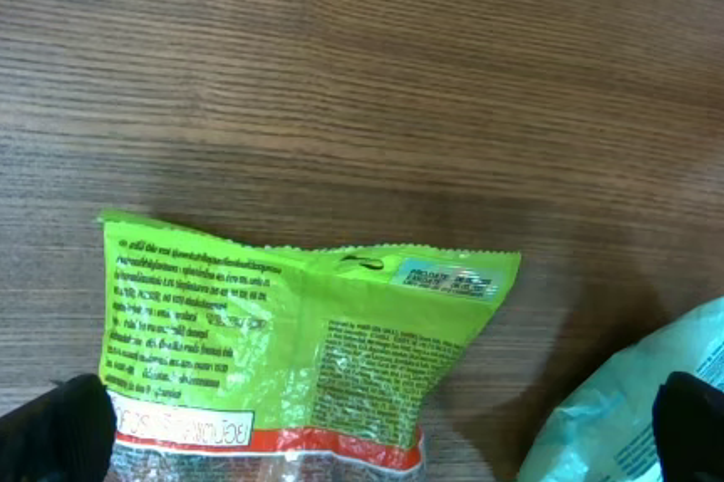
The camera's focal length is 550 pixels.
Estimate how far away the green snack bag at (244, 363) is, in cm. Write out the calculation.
Physical size ≈ 11.6 cm
Edge pixels: (101, 360), (450, 368)
Size in pixels = √((450 - 101)² + (368 - 360)²) = 349 px
Depth = focal length · physical size / size in pixels = 550 · 11.6 / 349 = 18.3 cm
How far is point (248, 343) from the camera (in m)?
0.177
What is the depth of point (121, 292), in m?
0.172
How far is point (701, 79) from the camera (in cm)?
25.3
